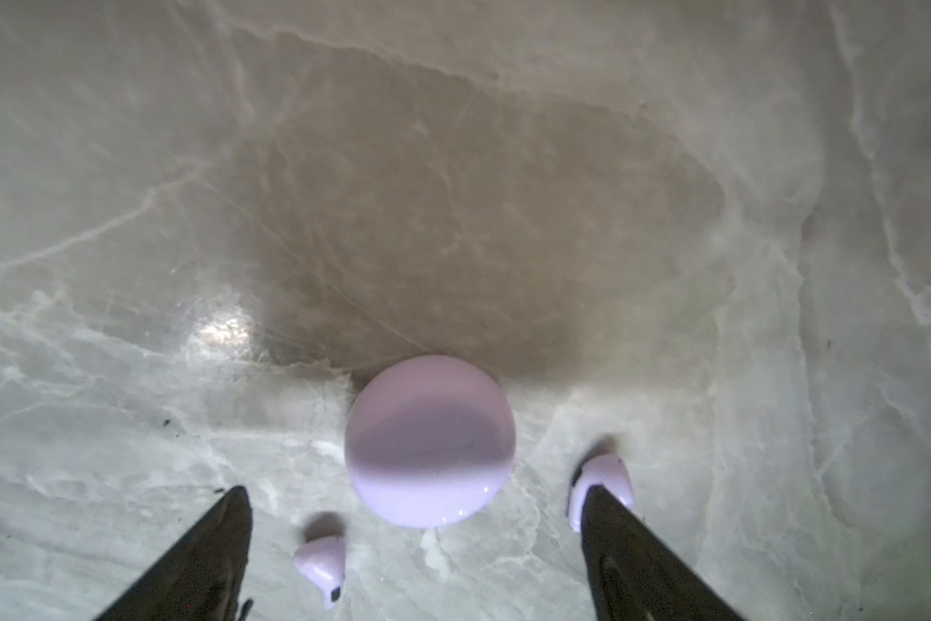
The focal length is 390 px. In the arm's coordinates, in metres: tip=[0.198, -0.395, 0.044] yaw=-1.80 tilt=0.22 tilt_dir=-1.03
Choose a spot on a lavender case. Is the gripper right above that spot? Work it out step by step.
Lavender case: at (429, 439)
Where the gripper would land: (408, 475)
Error right in the picture ≈ 0.006 m
Error up in the picture ≈ 0.010 m
Picture right, in the arm's axes = (cos(yaw), sin(yaw)) = (cos(-1.80), sin(-1.80)) = (-0.227, -0.974)
Picture up, in the arm's axes = (-sin(yaw), cos(yaw)) = (0.974, -0.227)
Move = error right × picture right + error up × picture up = 0.006 × (-0.227, -0.974) + 0.010 × (0.974, -0.227) = (0.008, -0.008) m
Target = tip + move = (0.198, -0.395) + (0.008, -0.008) = (0.206, -0.403) m
Distance to move = √(0.008² + (-0.008)²) = 0.011 m
Lined up (within 0.02 m)? 0.011 < 0.02, so yes
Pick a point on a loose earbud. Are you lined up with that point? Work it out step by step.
Loose earbud: at (321, 568)
Where the gripper would land: (408, 475)
Error right in the picture ≈ -0.026 m
Error up in the picture ≈ -0.040 m
Picture right, in the arm's axes = (cos(yaw), sin(yaw)) = (cos(-1.80), sin(-1.80)) = (-0.227, -0.974)
Picture up, in the arm's axes = (-sin(yaw), cos(yaw)) = (0.974, -0.227)
Move = error right × picture right + error up × picture up = -0.026 × (-0.227, -0.974) + (-0.040) × (0.974, -0.227) = (-0.033, 0.034) m
Target = tip + move = (0.198, -0.395) + (-0.033, 0.034) = (0.165, -0.361) m
Distance to move = √((-0.033)² + 0.034²) = 0.047 m
Lined up (within 0.02 m)? 0.047 ≥ 0.02, so no
